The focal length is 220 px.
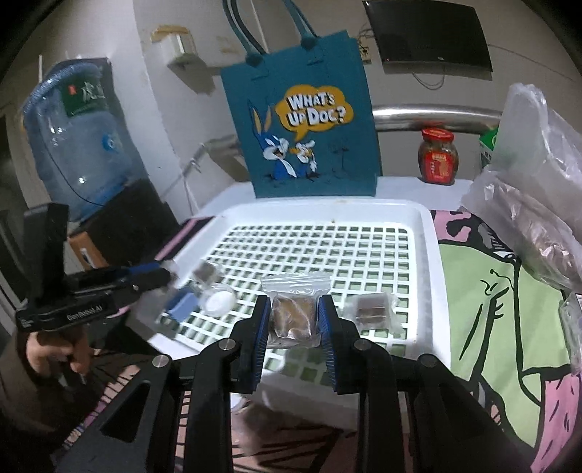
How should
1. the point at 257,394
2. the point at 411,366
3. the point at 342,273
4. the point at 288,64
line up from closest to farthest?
the point at 411,366
the point at 257,394
the point at 342,273
the point at 288,64

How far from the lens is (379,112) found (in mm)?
365

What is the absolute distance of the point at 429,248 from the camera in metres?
0.185

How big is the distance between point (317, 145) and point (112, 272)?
37.0 cm

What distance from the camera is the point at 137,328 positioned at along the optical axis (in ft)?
0.617

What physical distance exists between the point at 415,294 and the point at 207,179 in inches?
21.84

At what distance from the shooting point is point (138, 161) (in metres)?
0.494

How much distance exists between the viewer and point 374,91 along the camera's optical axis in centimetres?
110.4

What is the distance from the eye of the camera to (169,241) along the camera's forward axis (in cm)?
41.2

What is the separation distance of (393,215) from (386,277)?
9.7 cm

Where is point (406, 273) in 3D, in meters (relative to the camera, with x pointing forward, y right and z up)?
(0.199, 0.112, -0.029)

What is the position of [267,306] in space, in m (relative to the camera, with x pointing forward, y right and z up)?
(0.111, -0.013, -0.032)

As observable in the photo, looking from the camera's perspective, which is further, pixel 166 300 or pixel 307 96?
pixel 307 96

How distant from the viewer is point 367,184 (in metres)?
0.368

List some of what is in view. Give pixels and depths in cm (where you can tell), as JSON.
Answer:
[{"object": "teal tote bag", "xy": [302, 124], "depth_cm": 36.0}, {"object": "brown-filled zip bag", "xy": [293, 317], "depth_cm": 12.3}, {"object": "tabletop", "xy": [506, 302]}]

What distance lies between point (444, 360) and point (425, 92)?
1.520 m

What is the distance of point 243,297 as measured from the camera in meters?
0.229

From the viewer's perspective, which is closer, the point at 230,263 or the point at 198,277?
the point at 198,277
